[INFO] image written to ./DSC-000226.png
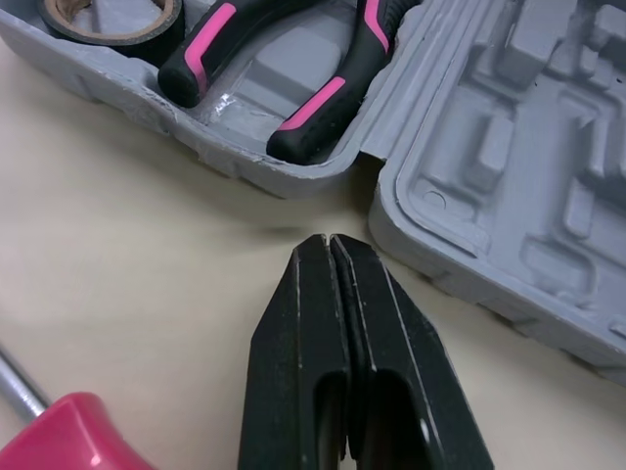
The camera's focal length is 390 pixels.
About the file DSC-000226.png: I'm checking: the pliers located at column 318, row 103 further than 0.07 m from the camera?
yep
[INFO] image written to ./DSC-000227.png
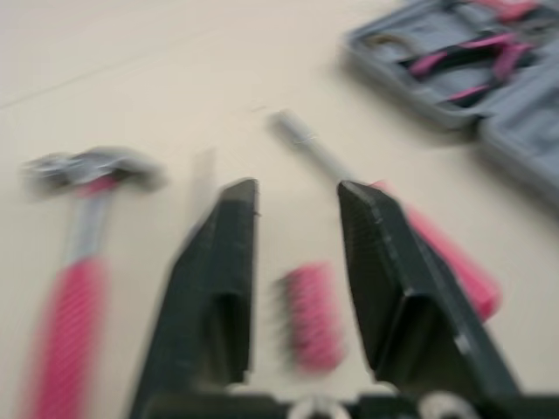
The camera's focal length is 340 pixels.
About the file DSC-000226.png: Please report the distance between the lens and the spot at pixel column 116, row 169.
approximately 0.113 m
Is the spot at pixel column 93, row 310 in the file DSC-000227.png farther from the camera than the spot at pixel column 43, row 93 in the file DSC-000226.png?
yep
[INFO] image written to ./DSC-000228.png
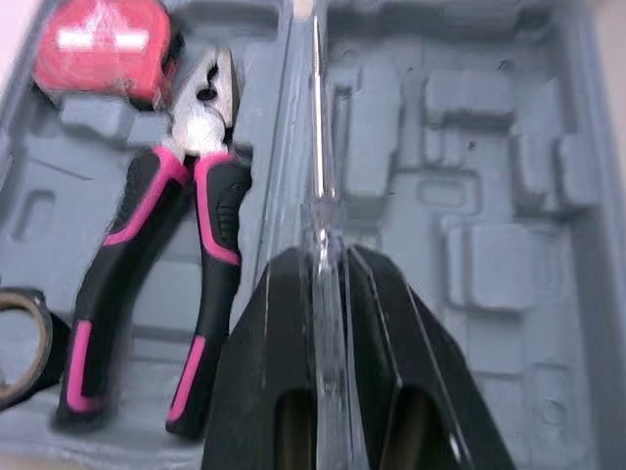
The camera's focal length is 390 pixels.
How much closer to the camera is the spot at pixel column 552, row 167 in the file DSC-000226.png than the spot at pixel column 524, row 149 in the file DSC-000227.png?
0.091 m
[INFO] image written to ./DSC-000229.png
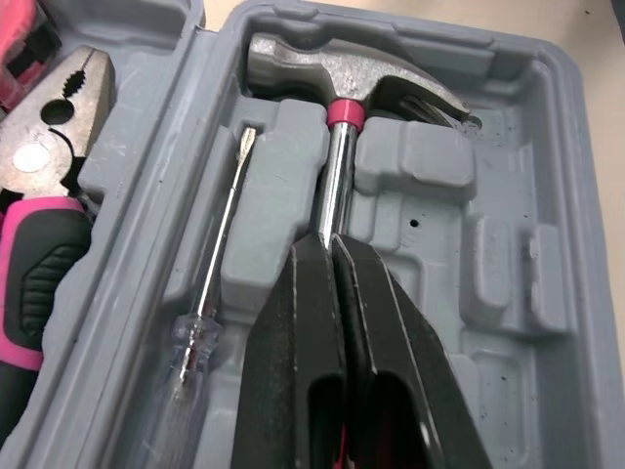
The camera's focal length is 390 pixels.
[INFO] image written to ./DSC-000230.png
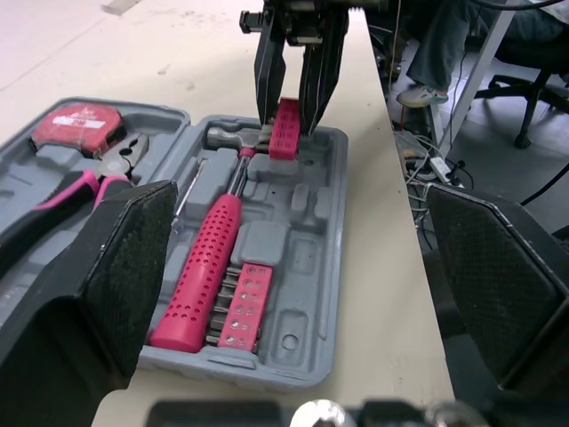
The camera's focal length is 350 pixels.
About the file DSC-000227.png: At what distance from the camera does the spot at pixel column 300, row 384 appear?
approximately 0.152 m
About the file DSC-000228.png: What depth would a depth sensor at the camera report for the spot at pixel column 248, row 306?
approximately 0.070 m
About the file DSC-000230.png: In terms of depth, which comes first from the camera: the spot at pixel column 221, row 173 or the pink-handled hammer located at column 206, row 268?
the pink-handled hammer located at column 206, row 268
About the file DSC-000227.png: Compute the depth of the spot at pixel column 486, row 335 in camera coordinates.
approximately 0.060 m
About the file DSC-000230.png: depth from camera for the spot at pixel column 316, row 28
approximately 0.206 m
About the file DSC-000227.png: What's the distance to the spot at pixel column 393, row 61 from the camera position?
approximately 0.274 m
